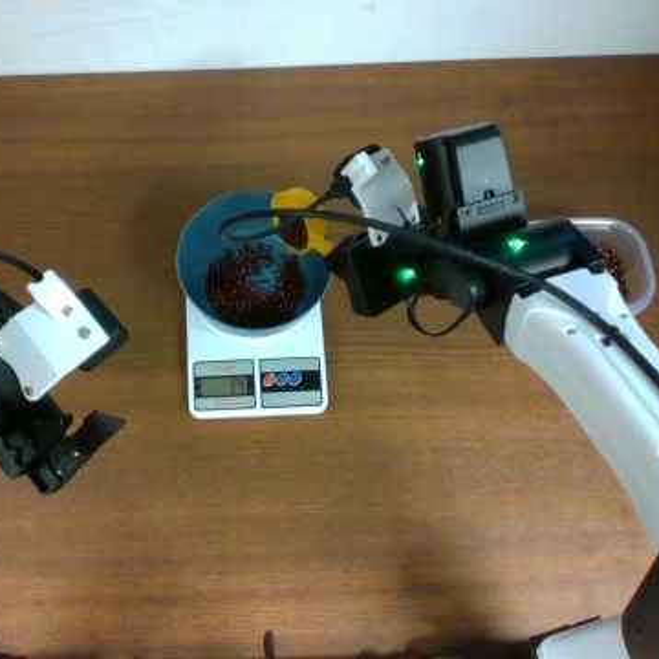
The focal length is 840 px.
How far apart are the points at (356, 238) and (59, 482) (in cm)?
32.2
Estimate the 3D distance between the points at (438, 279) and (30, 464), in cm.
33.5
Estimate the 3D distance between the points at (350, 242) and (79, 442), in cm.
29.7
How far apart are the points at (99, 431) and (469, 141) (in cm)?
32.6
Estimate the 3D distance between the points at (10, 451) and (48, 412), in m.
0.044
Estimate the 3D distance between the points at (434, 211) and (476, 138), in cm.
6.5
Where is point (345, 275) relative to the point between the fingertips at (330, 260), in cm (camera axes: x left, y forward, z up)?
-1.1, -2.2, -1.5
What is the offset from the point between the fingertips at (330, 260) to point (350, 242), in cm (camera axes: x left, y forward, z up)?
-0.9, -7.7, 1.0
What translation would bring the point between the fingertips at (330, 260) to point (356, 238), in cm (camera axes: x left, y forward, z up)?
-1.2, -8.4, 1.2
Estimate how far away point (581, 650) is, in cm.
59.8
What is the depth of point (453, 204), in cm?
61.5
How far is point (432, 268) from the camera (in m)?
0.649
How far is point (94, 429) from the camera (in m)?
0.568
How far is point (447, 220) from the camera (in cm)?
63.4
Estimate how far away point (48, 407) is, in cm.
55.1
